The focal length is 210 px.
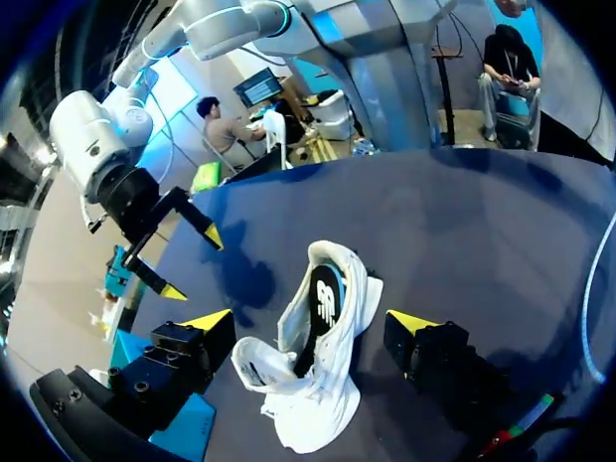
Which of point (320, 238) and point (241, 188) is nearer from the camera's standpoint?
point (320, 238)

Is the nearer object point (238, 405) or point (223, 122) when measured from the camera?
point (238, 405)

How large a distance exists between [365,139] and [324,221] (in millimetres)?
965

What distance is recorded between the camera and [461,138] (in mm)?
1288

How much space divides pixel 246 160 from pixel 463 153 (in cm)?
187.7

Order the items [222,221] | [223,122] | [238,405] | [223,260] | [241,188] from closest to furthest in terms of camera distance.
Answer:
[238,405]
[223,260]
[222,221]
[241,188]
[223,122]

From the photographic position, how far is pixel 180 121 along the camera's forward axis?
150.4 centimetres

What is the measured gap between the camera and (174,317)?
0.486m

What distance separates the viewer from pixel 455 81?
1269 millimetres

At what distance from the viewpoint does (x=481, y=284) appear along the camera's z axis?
21.3 cm

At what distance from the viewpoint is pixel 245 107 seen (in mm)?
2267

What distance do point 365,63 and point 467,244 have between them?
0.585m

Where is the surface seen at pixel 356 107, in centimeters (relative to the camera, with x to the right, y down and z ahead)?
(18.9, -48.9, 71.6)

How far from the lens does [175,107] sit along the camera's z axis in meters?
1.227

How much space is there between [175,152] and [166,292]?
1.987m

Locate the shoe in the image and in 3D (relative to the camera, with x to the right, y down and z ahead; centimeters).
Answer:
(317,350), at (0.9, 11.1, 17.4)

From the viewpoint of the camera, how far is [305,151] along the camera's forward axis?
2223 millimetres

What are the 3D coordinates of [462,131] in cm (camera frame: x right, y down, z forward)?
(135.0, -88.1, 132.0)
